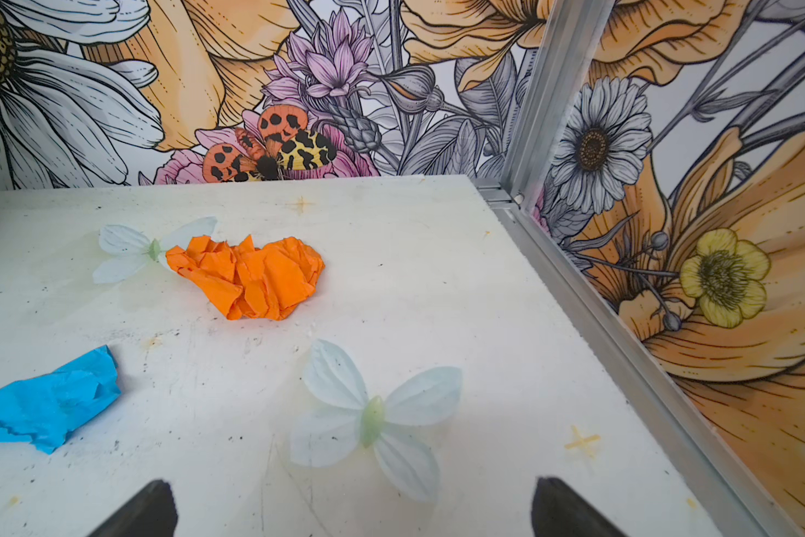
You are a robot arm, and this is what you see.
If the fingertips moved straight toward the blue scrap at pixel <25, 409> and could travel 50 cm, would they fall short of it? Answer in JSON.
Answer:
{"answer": false}
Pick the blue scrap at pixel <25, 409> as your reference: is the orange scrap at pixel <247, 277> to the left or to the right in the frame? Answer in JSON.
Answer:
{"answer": "right"}
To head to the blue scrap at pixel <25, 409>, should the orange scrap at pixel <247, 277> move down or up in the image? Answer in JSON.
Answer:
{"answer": "down"}
